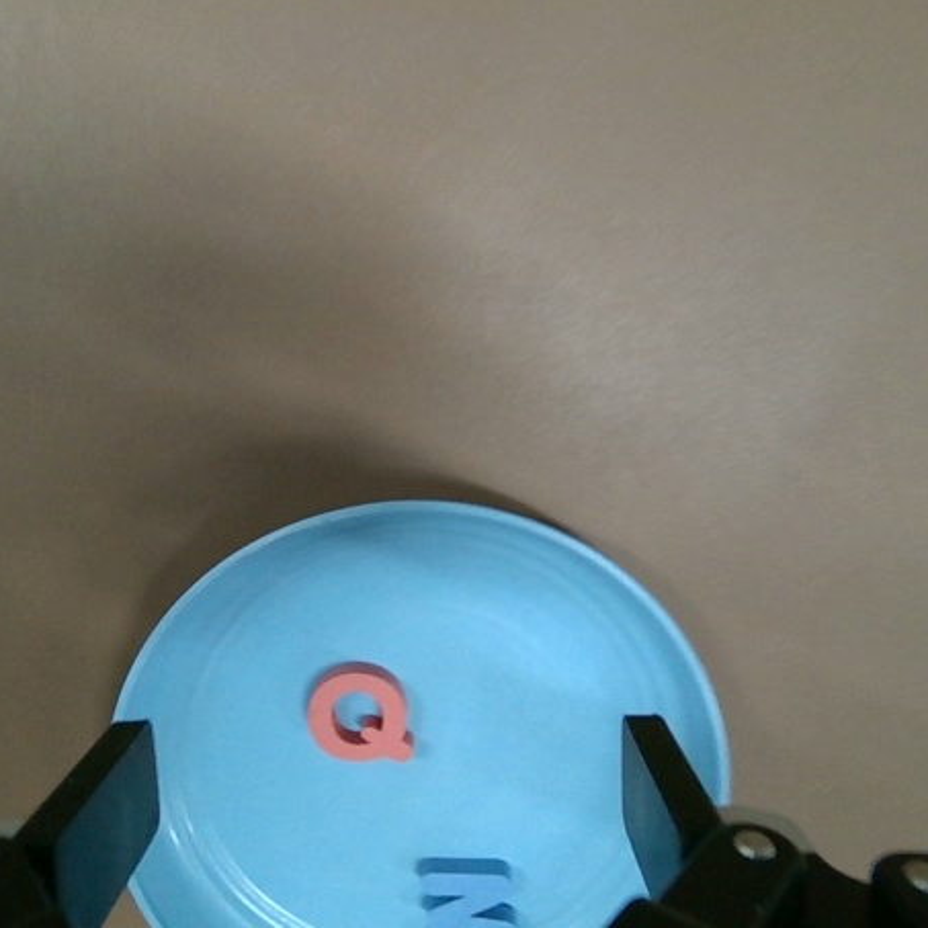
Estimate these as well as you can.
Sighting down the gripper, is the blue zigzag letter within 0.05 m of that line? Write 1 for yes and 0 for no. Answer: 0
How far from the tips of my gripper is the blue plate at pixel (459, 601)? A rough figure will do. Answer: 0.10 m.
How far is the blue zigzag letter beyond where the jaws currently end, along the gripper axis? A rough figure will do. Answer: 0.10 m.
